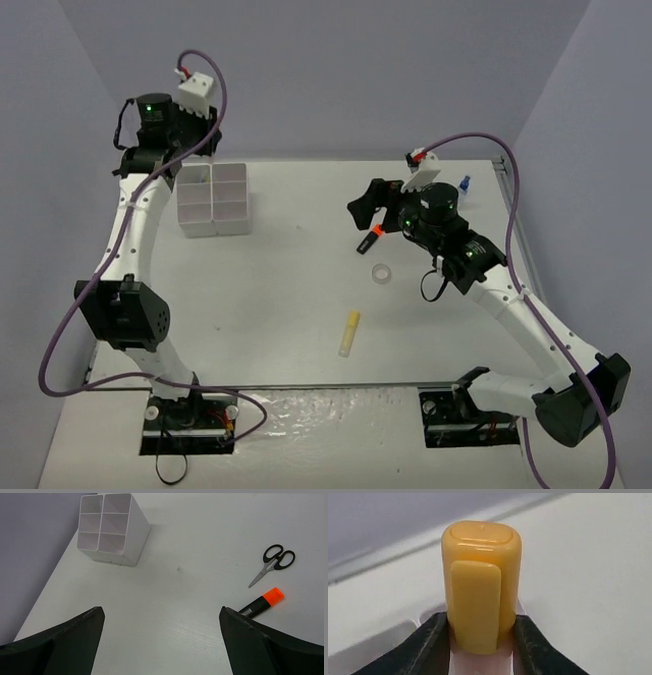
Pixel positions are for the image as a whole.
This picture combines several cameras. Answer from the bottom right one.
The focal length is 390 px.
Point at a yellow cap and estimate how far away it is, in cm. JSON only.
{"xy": [480, 593], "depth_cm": 11.8}
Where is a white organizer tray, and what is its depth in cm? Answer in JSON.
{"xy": [367, 648], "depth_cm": 37.4}
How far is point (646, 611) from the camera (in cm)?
47.6
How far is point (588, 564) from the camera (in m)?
0.507
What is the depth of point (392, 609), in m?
0.513
